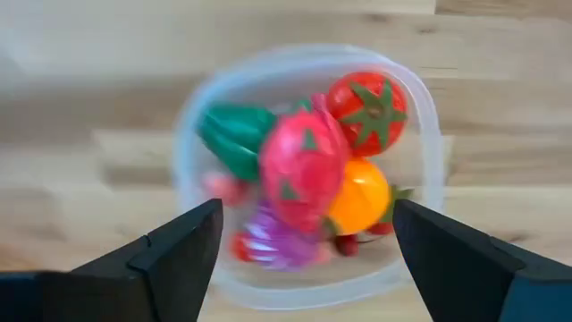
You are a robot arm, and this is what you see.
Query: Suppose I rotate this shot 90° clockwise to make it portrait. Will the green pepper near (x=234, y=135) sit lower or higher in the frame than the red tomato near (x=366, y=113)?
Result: higher
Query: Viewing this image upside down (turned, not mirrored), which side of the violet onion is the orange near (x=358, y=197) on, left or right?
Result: left
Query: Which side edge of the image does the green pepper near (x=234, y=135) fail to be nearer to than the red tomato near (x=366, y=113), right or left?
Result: right
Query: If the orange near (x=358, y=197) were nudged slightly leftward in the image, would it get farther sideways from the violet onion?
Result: no
